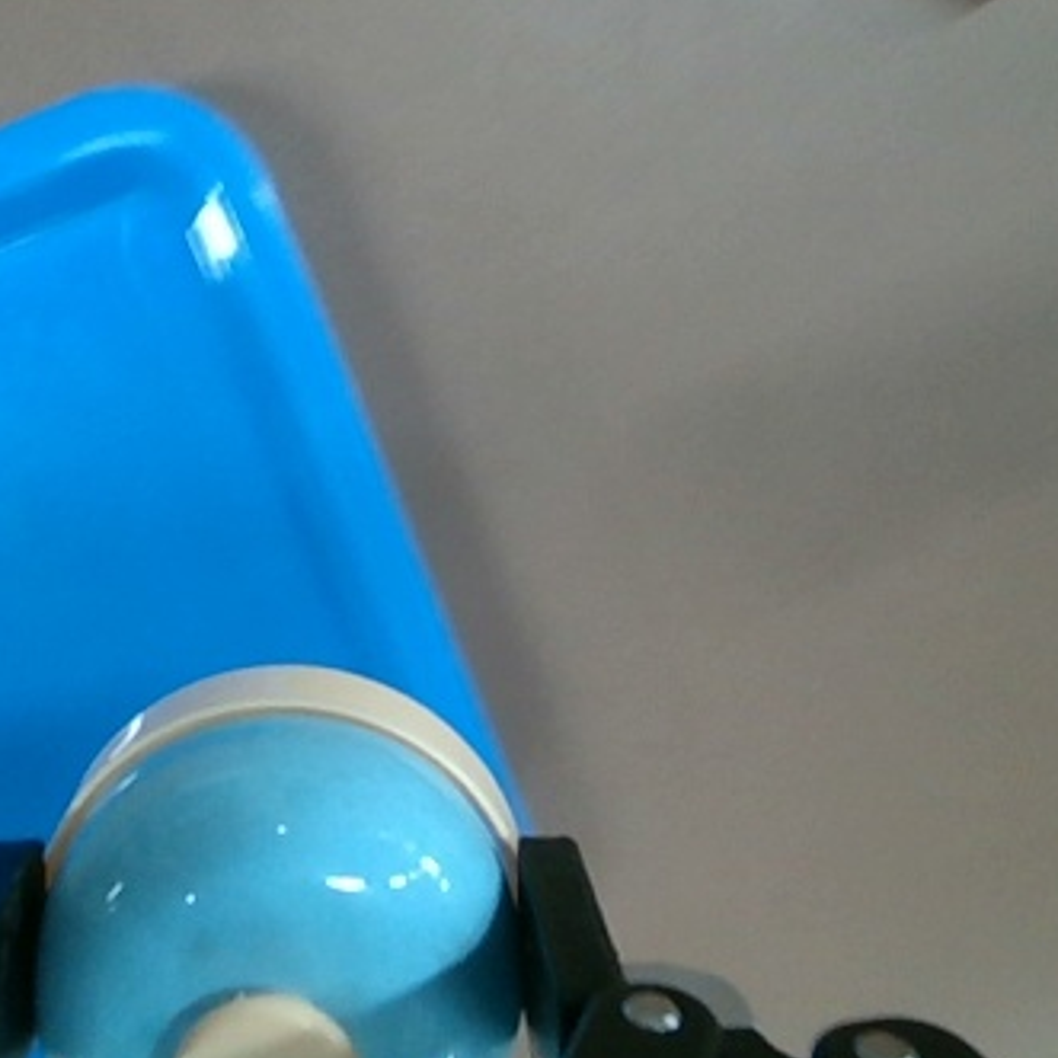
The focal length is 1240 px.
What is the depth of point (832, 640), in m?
0.349
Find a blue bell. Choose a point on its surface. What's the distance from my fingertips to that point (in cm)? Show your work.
Where the fingertips would meet: at (277, 893), depth: about 16.4 cm
Blue bell: at (270, 922), depth: about 12.7 cm
Ahead = object depth - fingertip depth = 12.7 - 16.4 = -3.7 cm
Right of the fingertips: about 0.2 cm
Down from the fingertips: about -1.1 cm
Straight-line distance = sqrt(ahead^2 + right^2 + down^2) = sqrt((-3.7)^2 + 0.2^2 + (-1.1)^2) = 3.9 cm
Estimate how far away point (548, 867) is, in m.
0.145
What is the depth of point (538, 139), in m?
0.329
